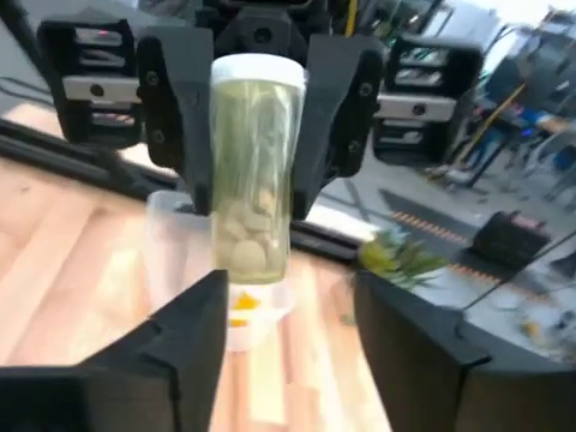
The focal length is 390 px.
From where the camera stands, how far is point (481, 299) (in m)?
2.75

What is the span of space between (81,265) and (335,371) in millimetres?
334

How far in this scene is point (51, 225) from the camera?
463 mm

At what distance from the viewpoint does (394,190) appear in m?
3.74

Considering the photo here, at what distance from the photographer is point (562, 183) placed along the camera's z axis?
511.6cm

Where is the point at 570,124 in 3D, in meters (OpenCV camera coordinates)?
(3.278, -1.068, 4.765)

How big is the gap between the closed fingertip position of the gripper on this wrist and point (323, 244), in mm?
583

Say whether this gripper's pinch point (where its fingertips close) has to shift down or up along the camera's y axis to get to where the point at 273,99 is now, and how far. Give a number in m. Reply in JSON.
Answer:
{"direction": "up", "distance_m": 0.051}

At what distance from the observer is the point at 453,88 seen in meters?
0.18

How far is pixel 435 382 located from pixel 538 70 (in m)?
4.71

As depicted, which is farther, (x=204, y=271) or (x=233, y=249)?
(x=204, y=271)

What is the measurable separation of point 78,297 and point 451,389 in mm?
427

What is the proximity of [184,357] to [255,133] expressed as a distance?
63 millimetres

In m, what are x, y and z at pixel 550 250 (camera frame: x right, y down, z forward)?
(2.593, 0.341, 4.041)

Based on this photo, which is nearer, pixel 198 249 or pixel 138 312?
pixel 138 312

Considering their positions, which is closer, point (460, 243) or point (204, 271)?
point (204, 271)

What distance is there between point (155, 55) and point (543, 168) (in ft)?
19.89

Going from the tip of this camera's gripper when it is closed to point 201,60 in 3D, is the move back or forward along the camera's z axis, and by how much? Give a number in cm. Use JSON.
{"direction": "forward", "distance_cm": 3.1}

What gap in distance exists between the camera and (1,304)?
357 mm

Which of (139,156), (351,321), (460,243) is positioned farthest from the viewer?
(460,243)

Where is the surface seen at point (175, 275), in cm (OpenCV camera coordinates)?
(-14.5, 7.7, 49.2)

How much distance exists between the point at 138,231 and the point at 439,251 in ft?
9.54

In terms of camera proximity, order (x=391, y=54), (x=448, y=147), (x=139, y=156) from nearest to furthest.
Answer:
(x=391, y=54), (x=448, y=147), (x=139, y=156)

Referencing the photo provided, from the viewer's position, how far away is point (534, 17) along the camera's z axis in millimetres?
4797

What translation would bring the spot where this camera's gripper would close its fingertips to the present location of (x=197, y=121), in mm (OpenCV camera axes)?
(-32, -50, 15)

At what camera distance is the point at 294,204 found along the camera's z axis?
11.2 cm

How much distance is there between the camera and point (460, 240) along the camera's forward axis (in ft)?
11.31
